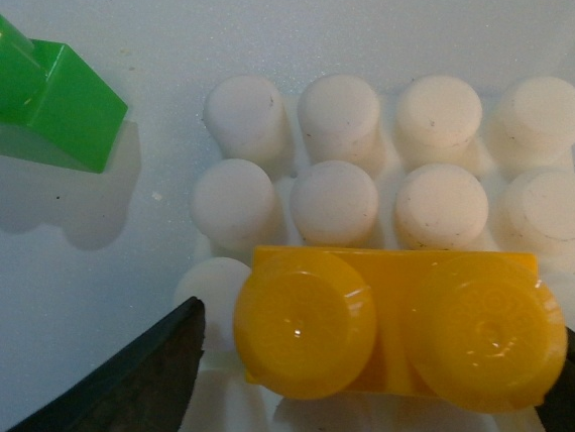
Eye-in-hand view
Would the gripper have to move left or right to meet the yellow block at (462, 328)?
Right.

